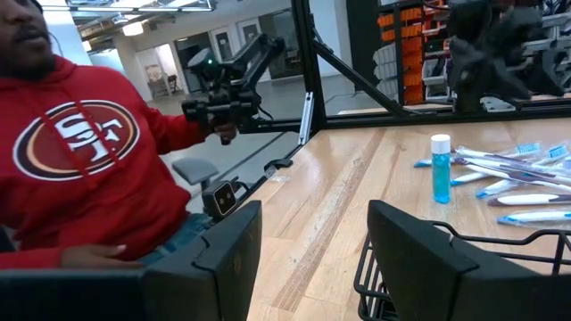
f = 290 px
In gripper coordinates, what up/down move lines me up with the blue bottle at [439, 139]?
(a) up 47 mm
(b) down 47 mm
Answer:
(b)
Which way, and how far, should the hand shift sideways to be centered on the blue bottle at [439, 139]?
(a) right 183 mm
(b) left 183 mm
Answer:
(a)
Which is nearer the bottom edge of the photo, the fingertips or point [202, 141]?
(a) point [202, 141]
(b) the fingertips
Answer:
(b)
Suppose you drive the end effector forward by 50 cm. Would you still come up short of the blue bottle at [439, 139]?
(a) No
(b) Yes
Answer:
(a)
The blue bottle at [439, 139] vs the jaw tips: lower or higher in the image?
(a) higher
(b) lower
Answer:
(a)
